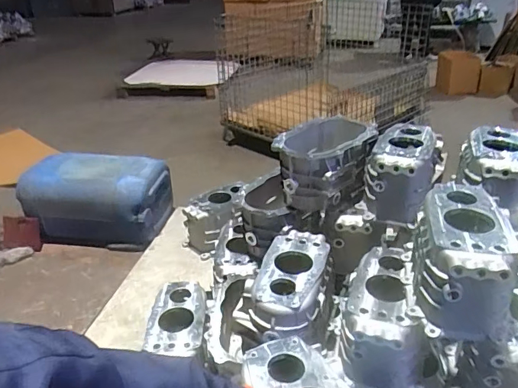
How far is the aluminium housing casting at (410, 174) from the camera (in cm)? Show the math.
Edge pixels: (405, 123), (405, 225)
Real size ≈ 23.6 cm
Size in pixels = 225 - 123 = 102 px
Focal length ≈ 450 px
Distance = focal length × real size / size in pixels = 450 × 23.6 / 102 = 104.1 cm
